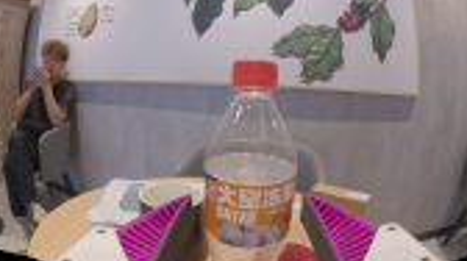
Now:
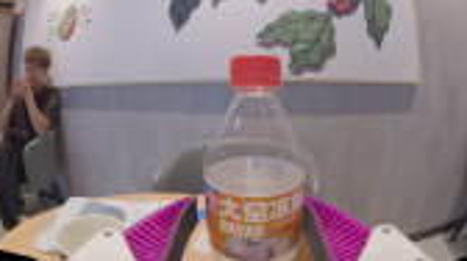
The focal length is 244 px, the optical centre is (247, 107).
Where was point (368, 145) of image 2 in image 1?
[368, 150]
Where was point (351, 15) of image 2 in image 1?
[359, 31]
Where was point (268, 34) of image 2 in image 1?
[283, 45]
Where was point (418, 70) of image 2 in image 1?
[417, 84]
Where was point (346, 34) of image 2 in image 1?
[353, 49]
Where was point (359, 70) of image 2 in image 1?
[364, 82]
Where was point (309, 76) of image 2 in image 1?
[319, 85]
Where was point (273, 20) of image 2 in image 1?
[288, 33]
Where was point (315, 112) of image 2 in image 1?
[322, 118]
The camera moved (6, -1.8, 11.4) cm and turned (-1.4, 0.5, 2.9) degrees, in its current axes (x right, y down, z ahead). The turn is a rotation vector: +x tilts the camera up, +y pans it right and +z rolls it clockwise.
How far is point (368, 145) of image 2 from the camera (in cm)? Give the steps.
Match in image 1: (368, 150)
Lens distortion: too large to triangulate
Depth by eye ≈ 115.1 cm
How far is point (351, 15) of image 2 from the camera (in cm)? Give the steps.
Match in image 1: (359, 31)
Lens distortion: too large to triangulate
Depth by eye ≈ 106.8 cm
